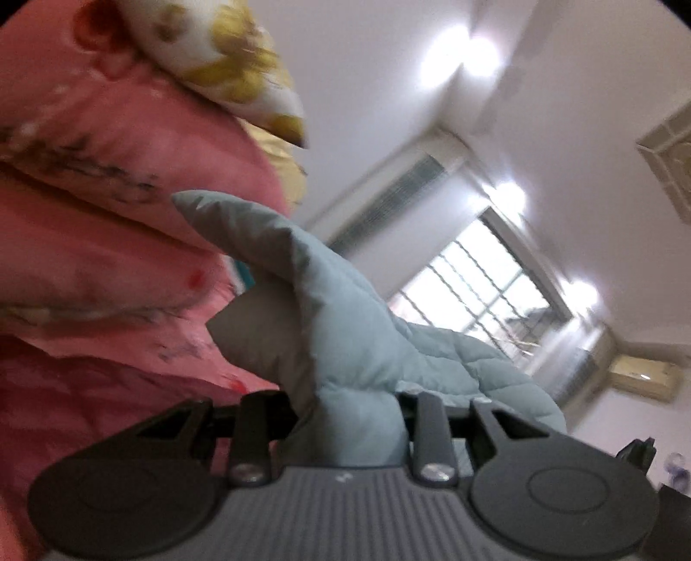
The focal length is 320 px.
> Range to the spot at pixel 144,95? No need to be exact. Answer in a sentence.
The image puts the spot at pixel 144,95 at a depth of 18 cm.
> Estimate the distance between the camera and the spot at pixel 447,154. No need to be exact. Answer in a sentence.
The z-distance from the camera to the spot at pixel 447,154 is 244 cm.
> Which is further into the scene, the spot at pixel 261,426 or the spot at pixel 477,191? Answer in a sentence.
Out of the spot at pixel 261,426 and the spot at pixel 477,191, the one further from the camera is the spot at pixel 477,191.
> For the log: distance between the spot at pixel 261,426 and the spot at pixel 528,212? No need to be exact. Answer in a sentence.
The distance from the spot at pixel 261,426 to the spot at pixel 528,212 is 284 cm.
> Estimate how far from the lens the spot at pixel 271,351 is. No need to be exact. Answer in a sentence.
Measured from the camera, the spot at pixel 271,351 is 12 cm away.
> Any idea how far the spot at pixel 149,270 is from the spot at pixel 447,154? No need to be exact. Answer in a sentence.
Measured point to point, the spot at pixel 149,270 and the spot at pixel 447,154 are 267 cm apart.
